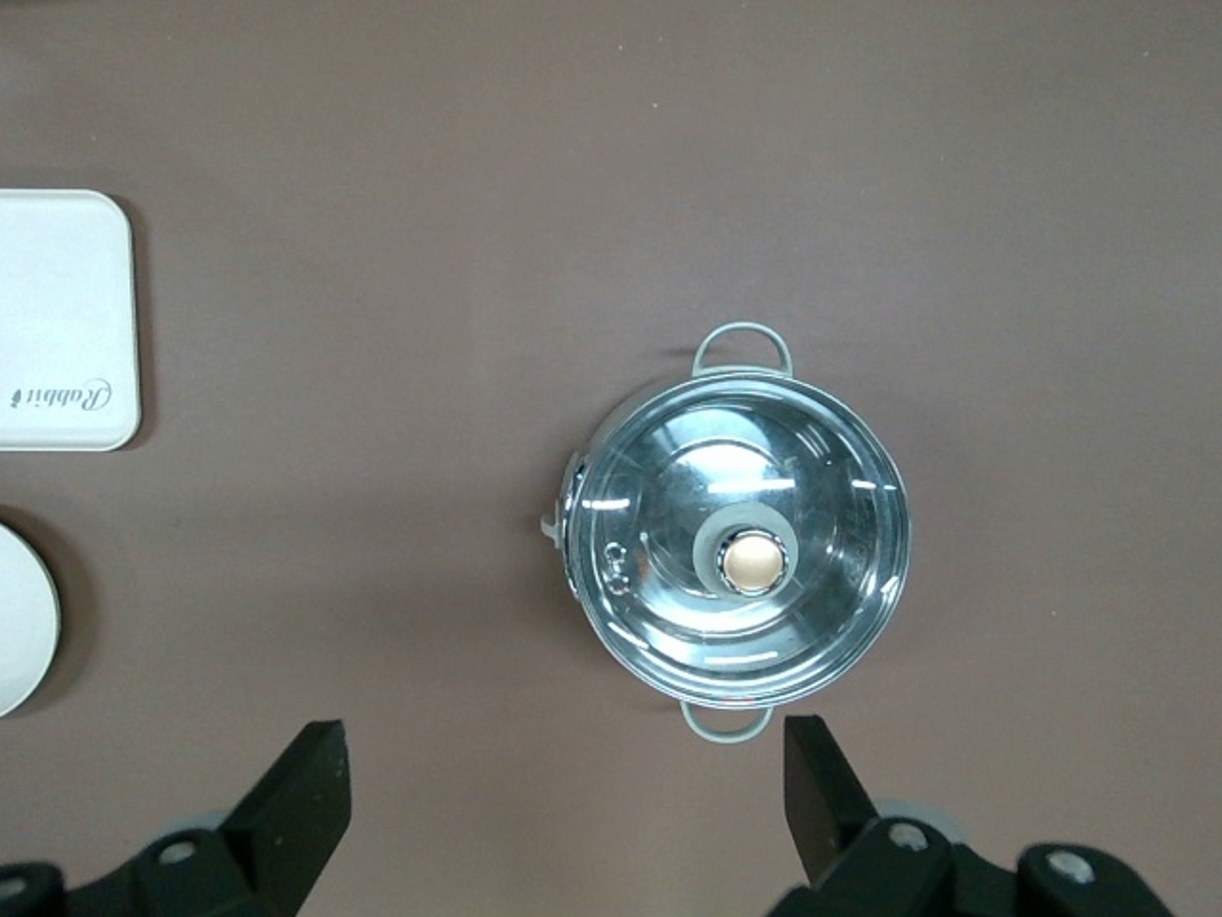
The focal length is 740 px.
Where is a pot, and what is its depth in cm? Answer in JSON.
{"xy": [743, 551], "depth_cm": 48.0}
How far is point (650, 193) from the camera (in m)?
0.63
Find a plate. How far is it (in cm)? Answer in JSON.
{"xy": [23, 619], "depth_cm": 64.4}
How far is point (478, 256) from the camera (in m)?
0.63
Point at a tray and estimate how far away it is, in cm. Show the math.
Position in the image: (67, 321)
Edges: (71, 190), (71, 449)
Size in pixels = 449 - 190 = 259 px
Physical size ≈ 22.1 cm
Distance from the camera = focal length × physical size / size in pixels = 740 × 22.1 / 259 = 63.1 cm
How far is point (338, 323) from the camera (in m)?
0.64
